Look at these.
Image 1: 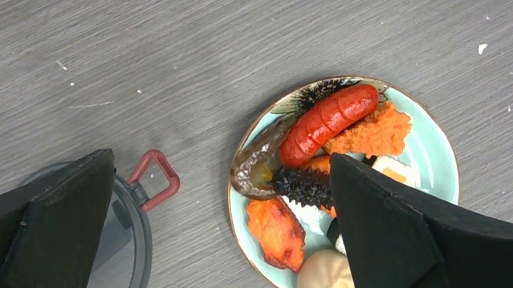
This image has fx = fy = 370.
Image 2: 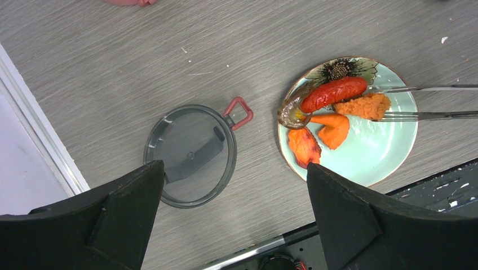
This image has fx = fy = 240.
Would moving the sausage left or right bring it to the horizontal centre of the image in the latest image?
left
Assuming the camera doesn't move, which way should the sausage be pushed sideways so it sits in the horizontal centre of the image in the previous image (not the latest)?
left
